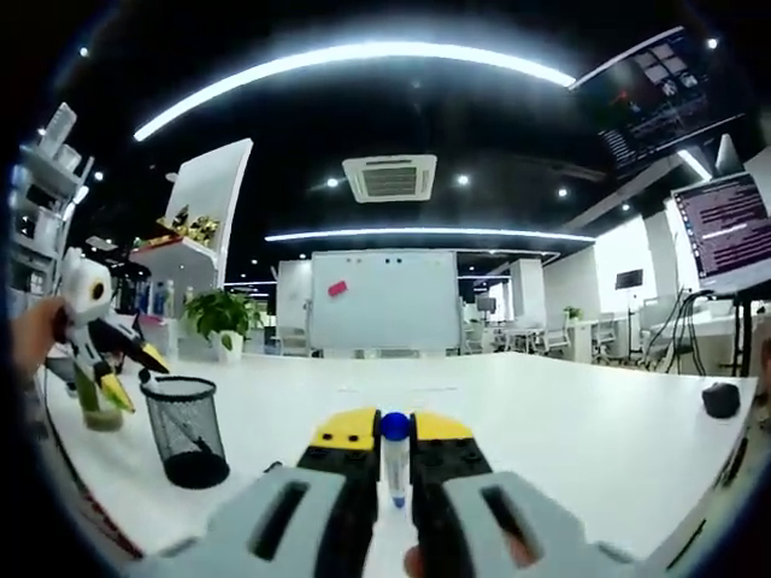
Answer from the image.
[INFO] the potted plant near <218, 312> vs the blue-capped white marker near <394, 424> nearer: blue-capped white marker
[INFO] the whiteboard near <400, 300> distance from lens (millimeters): 1478
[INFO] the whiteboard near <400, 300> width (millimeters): 579
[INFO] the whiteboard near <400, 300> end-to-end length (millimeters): 882
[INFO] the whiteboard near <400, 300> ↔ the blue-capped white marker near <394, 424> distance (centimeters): 137.6
